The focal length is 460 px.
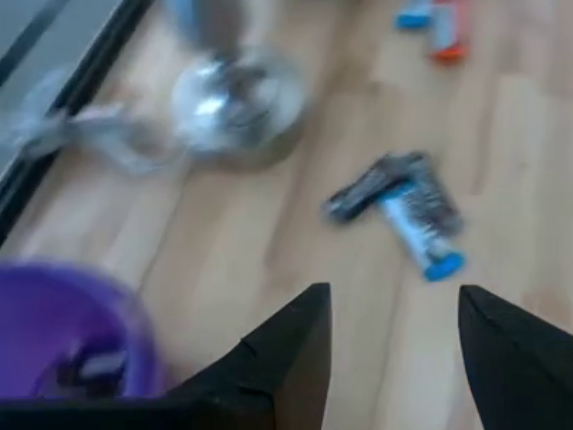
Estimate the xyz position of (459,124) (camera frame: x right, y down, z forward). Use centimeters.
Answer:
(17.2, -9.0, 43.9)

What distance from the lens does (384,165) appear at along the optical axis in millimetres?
412

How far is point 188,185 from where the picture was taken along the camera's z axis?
44.7 cm

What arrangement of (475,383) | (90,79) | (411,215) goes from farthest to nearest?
(90,79)
(411,215)
(475,383)

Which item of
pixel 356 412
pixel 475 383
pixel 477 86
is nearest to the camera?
pixel 475 383

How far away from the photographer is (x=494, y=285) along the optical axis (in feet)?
1.202

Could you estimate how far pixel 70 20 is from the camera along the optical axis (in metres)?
1.863

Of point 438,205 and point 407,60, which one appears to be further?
point 407,60

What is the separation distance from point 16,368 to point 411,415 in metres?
0.292

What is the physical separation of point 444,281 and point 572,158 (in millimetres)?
182

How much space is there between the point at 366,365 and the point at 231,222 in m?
0.172

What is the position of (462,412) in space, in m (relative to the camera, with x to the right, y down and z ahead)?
(0.133, 0.149, 0.329)

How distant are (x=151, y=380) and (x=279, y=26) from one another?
39.9 cm

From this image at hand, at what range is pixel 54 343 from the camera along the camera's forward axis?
1.244 feet

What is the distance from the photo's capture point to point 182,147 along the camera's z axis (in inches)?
18.26

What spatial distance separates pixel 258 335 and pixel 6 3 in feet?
7.543

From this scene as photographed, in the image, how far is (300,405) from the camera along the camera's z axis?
71 mm

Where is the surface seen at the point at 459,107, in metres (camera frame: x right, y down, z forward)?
(0.176, -0.109, 0.448)

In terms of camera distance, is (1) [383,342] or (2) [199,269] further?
(2) [199,269]

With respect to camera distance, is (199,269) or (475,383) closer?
(475,383)

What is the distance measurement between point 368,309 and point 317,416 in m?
0.294

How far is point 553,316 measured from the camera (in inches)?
13.70

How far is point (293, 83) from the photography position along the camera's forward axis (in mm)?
443
